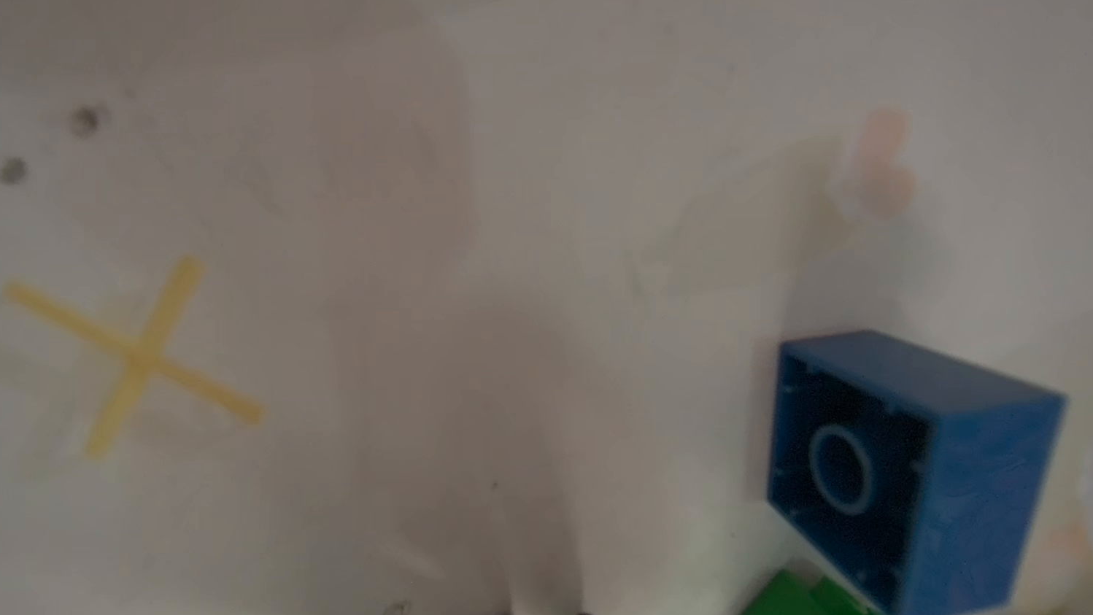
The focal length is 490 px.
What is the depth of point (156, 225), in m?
0.066
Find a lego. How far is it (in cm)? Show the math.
Location: (910, 440)
Edges: (861, 591), (930, 351)
Apparent size = sqrt((930 - 861)^2 + (591 - 351)^2) = 250 px
Physical size ≈ 3.9 cm
Distance = focal length * physical size / apparent size = 490 * 3.9 / 250 = 7.6 cm
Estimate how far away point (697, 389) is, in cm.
9.0
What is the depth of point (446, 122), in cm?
6.9
